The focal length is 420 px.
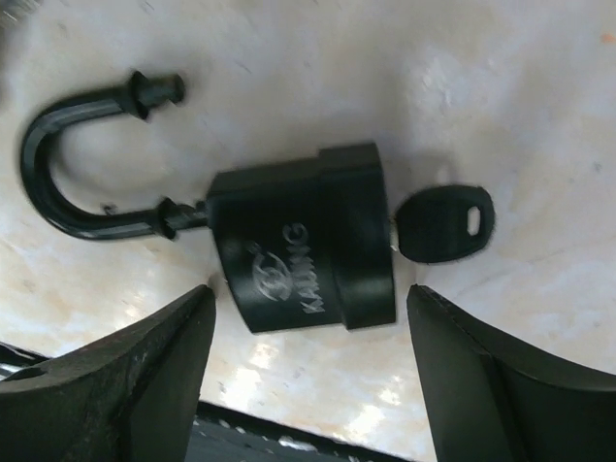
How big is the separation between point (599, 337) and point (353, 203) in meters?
0.134

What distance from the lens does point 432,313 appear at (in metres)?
0.118

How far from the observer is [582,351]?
17.2 centimetres

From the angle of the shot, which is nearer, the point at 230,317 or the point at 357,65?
the point at 357,65

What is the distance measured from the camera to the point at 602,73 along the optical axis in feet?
0.387

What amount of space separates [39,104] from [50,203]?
0.028 m

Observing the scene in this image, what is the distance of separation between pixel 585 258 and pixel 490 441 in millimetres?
102

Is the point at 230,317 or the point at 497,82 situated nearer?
the point at 497,82

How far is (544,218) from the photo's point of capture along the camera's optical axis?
0.140m

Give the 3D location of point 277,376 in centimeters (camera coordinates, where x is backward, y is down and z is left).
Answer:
(-17.3, 6.0, 1.2)

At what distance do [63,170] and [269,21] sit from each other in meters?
0.075

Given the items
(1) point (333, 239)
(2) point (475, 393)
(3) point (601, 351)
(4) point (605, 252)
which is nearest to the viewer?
(2) point (475, 393)

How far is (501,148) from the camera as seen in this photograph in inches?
5.04

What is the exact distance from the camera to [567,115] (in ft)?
0.405

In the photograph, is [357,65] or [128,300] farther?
[128,300]

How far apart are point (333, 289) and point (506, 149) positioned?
0.070 metres

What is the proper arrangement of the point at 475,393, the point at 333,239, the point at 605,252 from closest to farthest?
the point at 475,393
the point at 333,239
the point at 605,252

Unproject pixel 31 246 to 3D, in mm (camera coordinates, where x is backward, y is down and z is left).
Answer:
(-141, 5, 91)

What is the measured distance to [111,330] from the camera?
159mm

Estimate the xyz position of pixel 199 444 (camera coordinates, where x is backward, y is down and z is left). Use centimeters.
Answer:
(-19.0, 9.6, 4.9)

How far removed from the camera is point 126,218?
12.6 centimetres

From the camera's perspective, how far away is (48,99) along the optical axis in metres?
0.118

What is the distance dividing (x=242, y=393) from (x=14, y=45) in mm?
142
